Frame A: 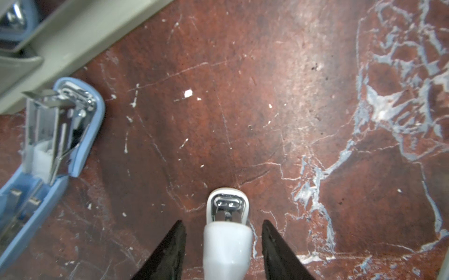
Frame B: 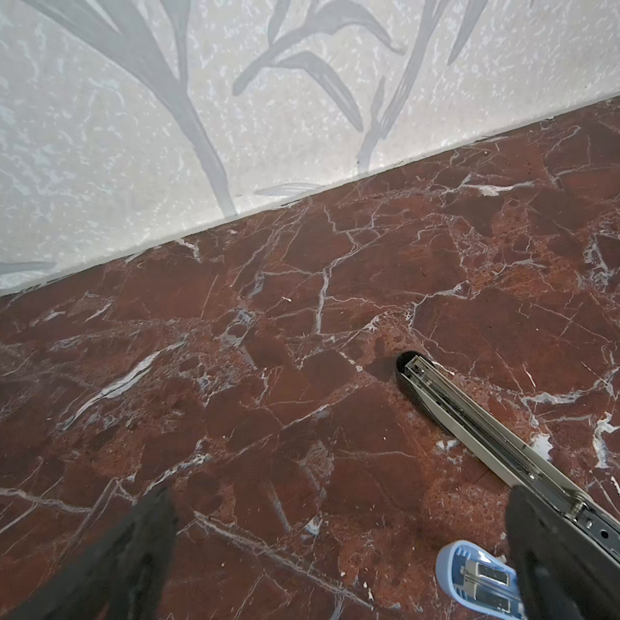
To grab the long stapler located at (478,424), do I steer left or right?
right
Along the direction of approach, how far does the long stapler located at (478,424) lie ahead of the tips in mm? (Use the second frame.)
123
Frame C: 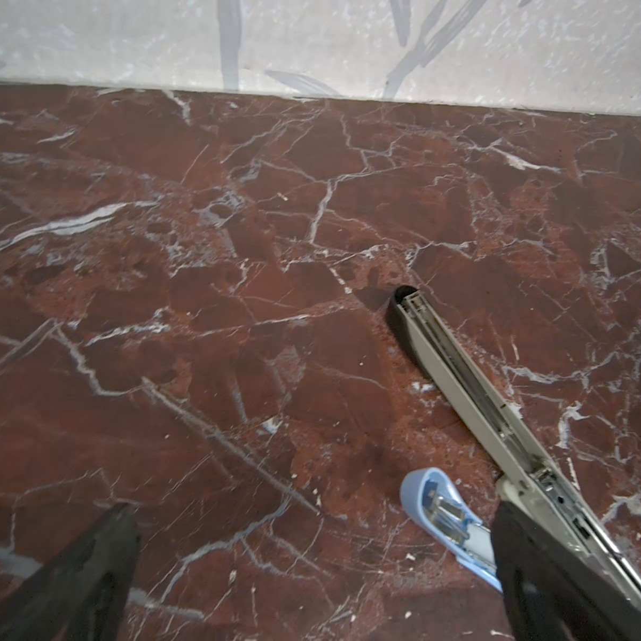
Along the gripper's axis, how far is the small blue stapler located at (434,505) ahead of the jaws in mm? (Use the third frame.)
66
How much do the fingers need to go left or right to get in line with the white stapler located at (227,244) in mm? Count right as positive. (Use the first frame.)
+2
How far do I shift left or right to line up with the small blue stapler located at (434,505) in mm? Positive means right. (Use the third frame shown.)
+65
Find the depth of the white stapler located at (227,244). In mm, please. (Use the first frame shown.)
76
